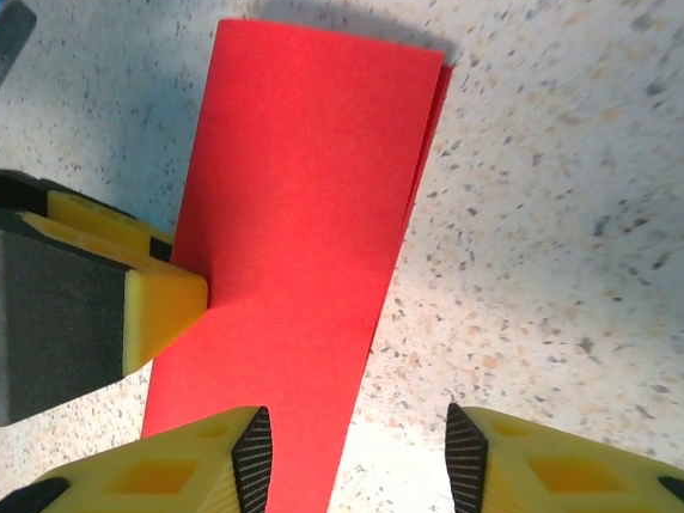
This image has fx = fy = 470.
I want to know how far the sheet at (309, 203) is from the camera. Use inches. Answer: 6.4 in
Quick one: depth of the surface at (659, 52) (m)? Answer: 0.114 m
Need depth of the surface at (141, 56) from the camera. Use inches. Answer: 8.8 in
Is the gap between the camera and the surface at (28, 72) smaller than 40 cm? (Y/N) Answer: Y
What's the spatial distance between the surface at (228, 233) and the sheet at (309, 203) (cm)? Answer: 3.5 cm
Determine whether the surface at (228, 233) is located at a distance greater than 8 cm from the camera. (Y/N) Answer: Y
